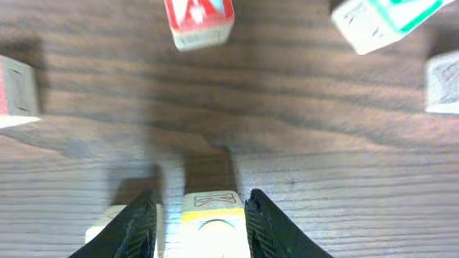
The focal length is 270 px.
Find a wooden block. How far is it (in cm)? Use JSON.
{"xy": [443, 65], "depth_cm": 14.1}
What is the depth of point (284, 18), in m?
0.151
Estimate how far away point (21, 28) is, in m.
0.149
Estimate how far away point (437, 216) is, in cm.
14.8
